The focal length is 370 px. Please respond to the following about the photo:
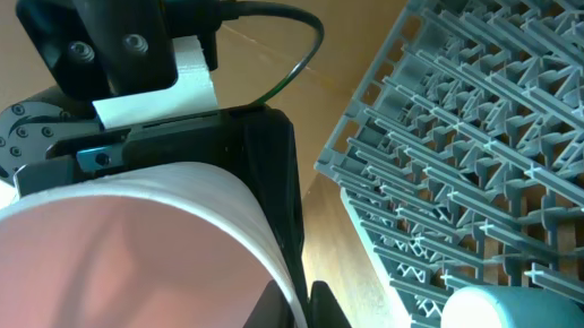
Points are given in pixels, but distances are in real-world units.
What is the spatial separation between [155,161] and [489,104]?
40.6 centimetres

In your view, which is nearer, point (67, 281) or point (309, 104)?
point (67, 281)

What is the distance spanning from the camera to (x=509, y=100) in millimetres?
404

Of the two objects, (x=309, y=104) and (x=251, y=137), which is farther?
(x=309, y=104)

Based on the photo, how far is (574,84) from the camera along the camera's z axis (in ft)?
1.140

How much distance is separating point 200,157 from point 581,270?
1.028ft

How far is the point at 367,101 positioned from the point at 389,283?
29.6cm

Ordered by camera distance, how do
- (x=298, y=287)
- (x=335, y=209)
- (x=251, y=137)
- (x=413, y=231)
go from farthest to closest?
1. (x=335, y=209)
2. (x=413, y=231)
3. (x=251, y=137)
4. (x=298, y=287)

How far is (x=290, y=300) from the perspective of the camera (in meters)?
0.076

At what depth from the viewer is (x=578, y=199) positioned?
11.07 inches

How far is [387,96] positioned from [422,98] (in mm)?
136

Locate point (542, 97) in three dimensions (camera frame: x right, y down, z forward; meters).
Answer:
(0.206, -0.054, 0.295)

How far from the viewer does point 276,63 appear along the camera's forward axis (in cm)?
78.2

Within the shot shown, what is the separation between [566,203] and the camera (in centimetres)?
31.1

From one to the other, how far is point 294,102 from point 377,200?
0.340 meters

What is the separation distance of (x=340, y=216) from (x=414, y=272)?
10.92 inches

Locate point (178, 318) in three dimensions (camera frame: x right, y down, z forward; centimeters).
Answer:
(-3.7, 5.1, 12.1)

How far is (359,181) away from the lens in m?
0.594

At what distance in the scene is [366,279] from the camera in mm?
557

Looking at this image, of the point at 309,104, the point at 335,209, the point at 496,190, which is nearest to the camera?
the point at 496,190

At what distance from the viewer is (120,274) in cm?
11.7

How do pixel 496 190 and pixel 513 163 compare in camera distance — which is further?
pixel 496 190

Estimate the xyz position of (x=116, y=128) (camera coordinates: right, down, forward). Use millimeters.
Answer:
(-79, -16, 166)
